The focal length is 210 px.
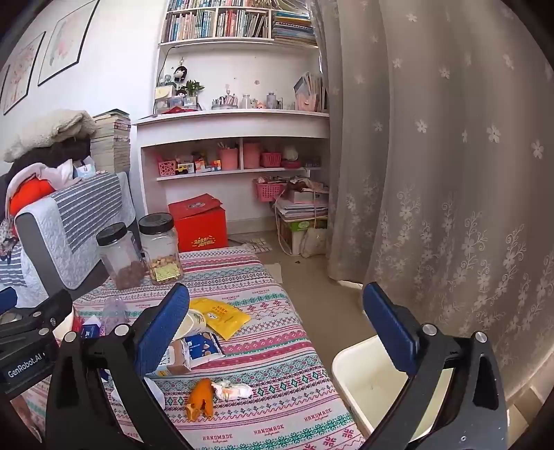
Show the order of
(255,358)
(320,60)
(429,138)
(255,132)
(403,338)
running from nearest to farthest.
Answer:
(403,338)
(255,358)
(429,138)
(255,132)
(320,60)

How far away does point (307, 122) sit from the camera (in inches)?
35.19

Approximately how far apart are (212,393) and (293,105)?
1.450 m

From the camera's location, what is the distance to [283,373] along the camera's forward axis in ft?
0.916

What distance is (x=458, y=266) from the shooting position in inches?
13.94

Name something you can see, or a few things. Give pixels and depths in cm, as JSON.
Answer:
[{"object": "white bin", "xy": [374, 384], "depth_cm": 39.7}]

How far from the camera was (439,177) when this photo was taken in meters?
0.441

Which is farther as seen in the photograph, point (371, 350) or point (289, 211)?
point (289, 211)

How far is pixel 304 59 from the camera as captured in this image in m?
1.114

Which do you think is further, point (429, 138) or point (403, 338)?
point (429, 138)

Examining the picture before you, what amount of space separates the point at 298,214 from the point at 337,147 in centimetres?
37.7

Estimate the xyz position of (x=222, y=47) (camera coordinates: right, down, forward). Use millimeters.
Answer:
(-341, -1113, 956)

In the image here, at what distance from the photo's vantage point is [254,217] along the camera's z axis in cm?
144.6

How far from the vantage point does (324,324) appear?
69.7 centimetres

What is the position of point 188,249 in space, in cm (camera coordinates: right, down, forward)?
(-42.9, 11.5, 96.8)

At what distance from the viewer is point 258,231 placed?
1455mm

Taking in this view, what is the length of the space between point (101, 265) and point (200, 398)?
0.792 m

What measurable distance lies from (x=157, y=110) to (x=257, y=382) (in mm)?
1235
